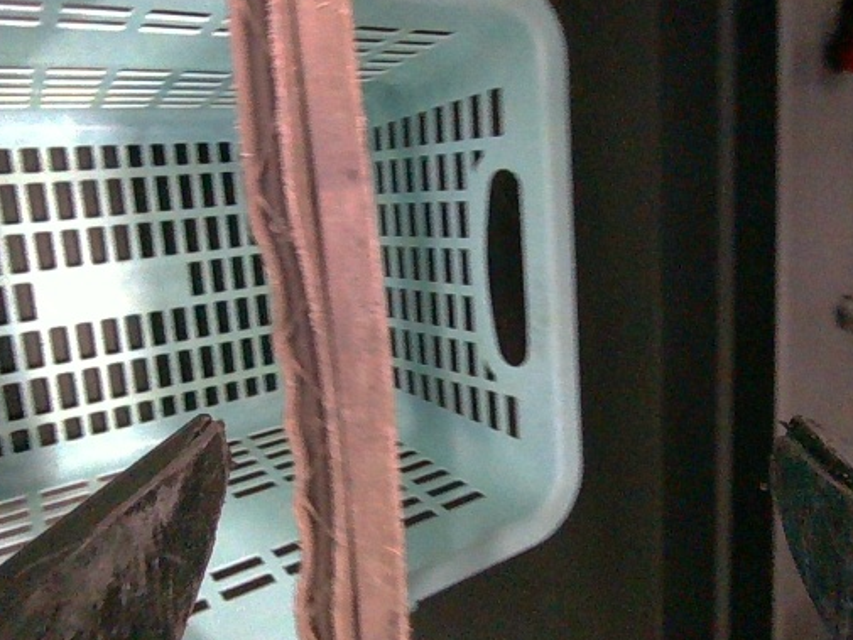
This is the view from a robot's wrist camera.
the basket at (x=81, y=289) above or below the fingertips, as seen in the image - Above.
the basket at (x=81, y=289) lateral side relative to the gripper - Left.
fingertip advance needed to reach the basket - 0.244 metres.
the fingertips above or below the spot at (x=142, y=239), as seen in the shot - Below.
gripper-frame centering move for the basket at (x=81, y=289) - Left 0.206 metres, then down 0.118 metres.
